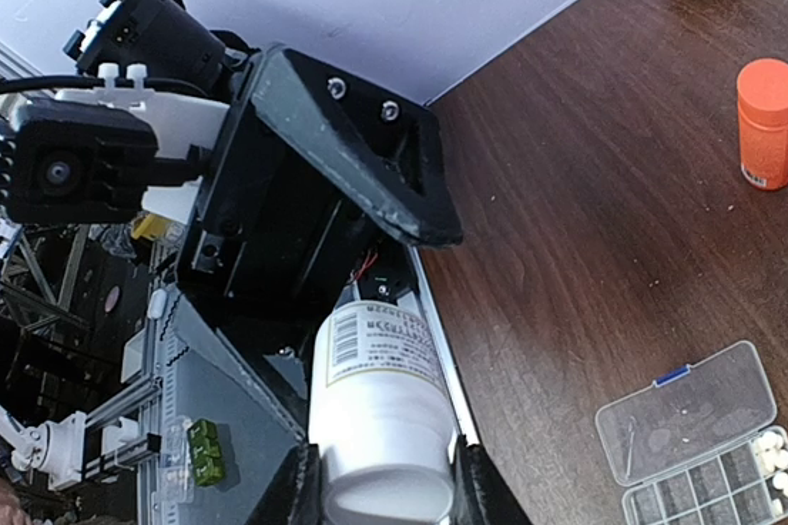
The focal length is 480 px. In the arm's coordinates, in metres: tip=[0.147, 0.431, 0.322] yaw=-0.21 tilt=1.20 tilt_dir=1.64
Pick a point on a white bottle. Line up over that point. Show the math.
White bottle: at (381, 410)
Spot straight below the gripper: (387, 466)
Error right in the image ≈ 0.004 m
Error up in the image ≈ 0.010 m
Image right, in the arm's axes = (cos(yaw), sin(yaw)) = (cos(-0.21), sin(-0.21)) = (0.978, -0.208)
Image up, in the arm's axes = (-sin(yaw), cos(yaw)) = (0.208, 0.978)
Move = error right × image right + error up × image up = 0.004 × (0.978, -0.208) + 0.010 × (0.208, 0.978) = (0.006, 0.009) m
New position = tip + move = (0.147, 0.431) + (0.006, 0.009) = (0.153, 0.440) m
Distance to move = √(0.006² + 0.009²) = 0.011 m
Lined up to begin with (within 0.02 m)? 0.011 < 0.02, so yes
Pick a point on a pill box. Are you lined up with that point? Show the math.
Pill box: at (678, 438)
Spot straight below the gripper: (387, 466)
Error right in the image ≈ 0.050 m
Error up in the image ≈ 0.032 m
Image right, in the arm's axes = (cos(yaw), sin(yaw)) = (cos(-0.21), sin(-0.21)) = (0.978, -0.208)
Image up, in the arm's axes = (-sin(yaw), cos(yaw)) = (0.208, 0.978)
Move = error right × image right + error up × image up = 0.050 × (0.978, -0.208) + 0.032 × (0.208, 0.978) = (0.056, 0.021) m
New position = tip + move = (0.147, 0.431) + (0.056, 0.021) = (0.203, 0.452) m
Distance to move = √(0.056² + 0.021²) = 0.060 m
Lined up (within 0.02 m)? 0.060 ≥ 0.02, so no
